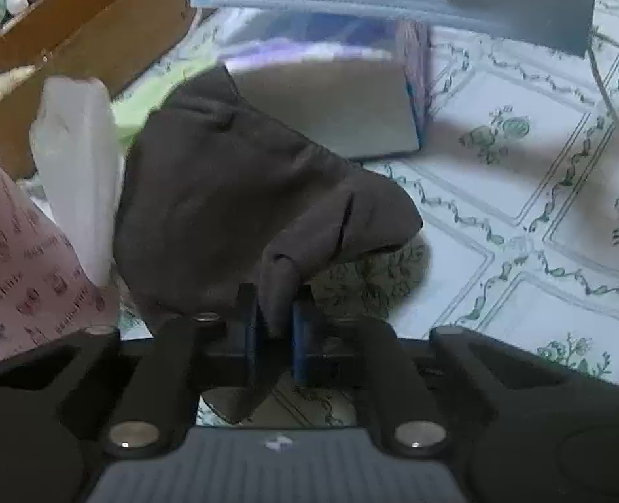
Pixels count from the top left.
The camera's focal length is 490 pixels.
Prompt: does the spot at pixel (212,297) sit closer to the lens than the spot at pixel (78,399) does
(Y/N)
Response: N

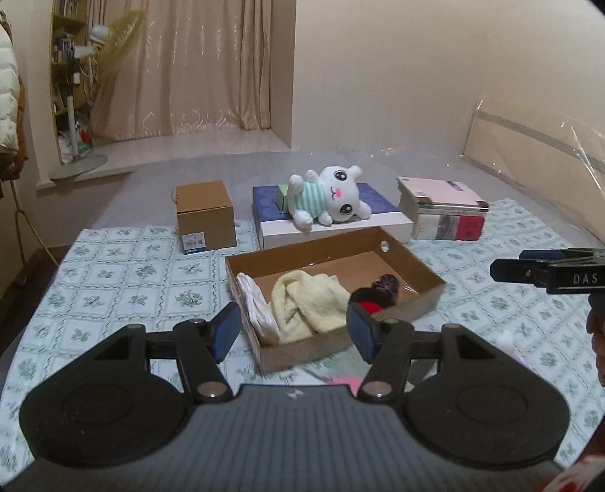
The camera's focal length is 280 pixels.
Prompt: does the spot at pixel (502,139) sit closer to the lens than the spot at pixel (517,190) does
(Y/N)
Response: N

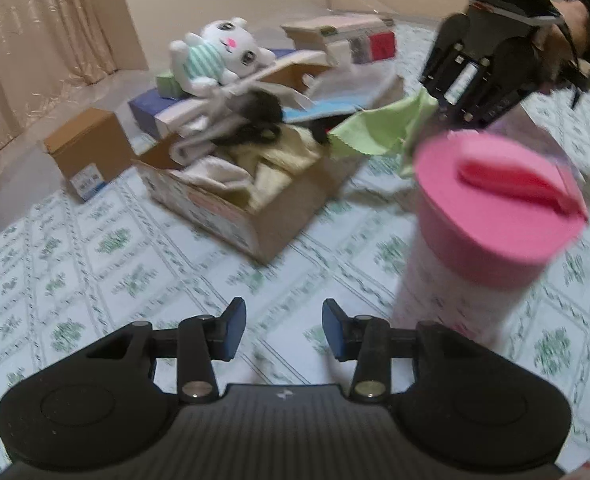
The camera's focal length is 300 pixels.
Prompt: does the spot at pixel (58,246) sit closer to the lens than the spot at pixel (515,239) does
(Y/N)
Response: N

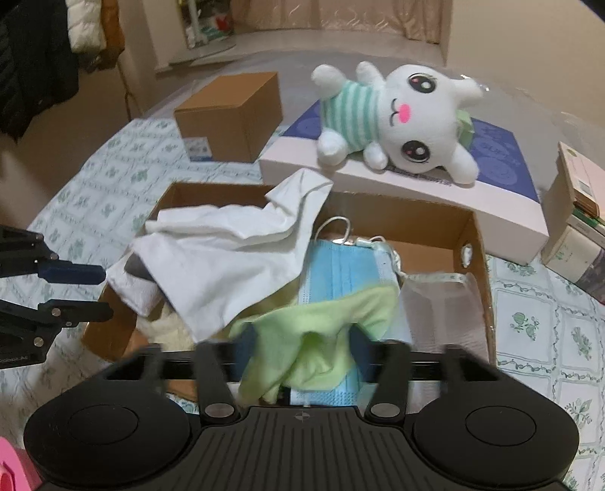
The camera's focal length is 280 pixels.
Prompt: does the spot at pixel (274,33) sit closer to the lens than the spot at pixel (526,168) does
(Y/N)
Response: N

